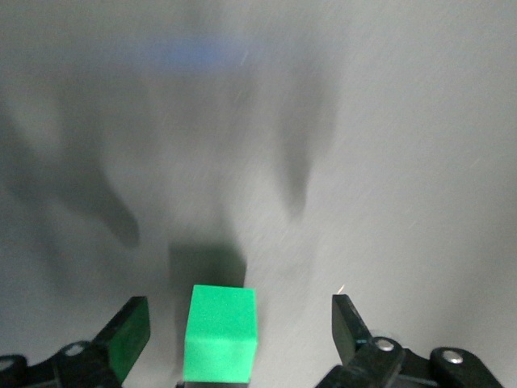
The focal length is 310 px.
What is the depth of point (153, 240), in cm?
16.9
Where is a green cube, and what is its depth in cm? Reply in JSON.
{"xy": [220, 331], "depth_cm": 15.3}
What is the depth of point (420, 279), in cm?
21.1
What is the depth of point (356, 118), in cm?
14.8
